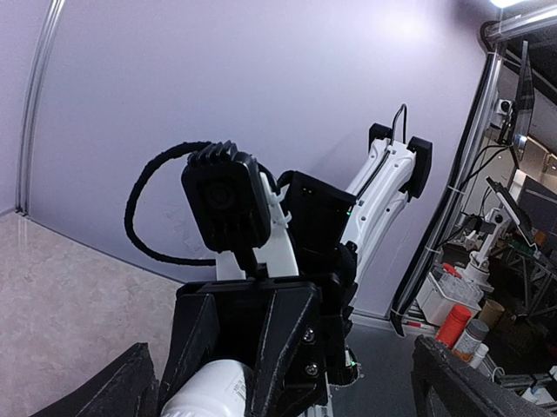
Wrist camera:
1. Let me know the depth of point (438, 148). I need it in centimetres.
About 59.3 centimetres.
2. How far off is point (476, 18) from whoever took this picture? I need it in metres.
0.500 metres, roughly.
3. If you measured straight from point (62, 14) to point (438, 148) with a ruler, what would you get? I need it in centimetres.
My estimate is 94.9 centimetres.
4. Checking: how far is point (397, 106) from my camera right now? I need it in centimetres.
Around 57.3 centimetres.
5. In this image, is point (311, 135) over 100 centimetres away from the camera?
No.
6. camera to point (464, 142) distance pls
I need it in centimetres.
58.0 centimetres.
